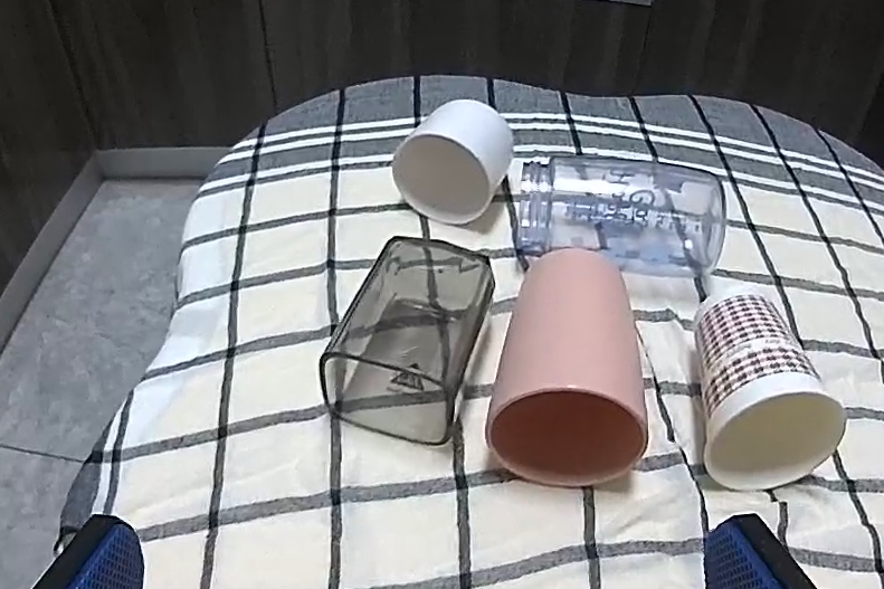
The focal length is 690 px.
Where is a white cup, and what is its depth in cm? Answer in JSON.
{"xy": [453, 160], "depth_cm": 42.1}
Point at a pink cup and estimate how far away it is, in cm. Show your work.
Position in the image: (564, 417)
Edges: (566, 249), (566, 485)
Apparent size = 485 - 249 = 236 px
Physical size ~ 12.1 cm
Depth = focal length * physical size / apparent size = 690 * 12.1 / 236 = 35.4 cm
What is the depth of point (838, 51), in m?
0.898
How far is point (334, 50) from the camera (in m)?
1.031
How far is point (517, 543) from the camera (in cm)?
30.9
